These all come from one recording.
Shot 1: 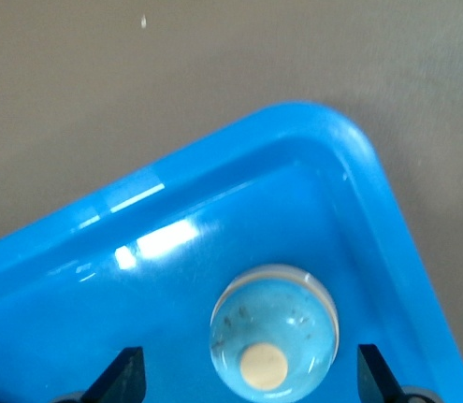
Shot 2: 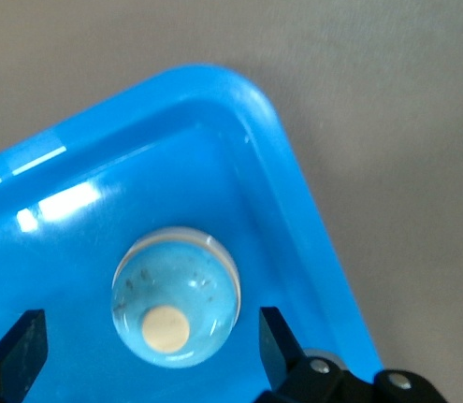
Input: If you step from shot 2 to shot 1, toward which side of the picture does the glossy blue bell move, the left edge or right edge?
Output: Right edge
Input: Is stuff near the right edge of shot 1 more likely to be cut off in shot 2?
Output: No
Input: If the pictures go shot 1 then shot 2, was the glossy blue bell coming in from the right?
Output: Yes
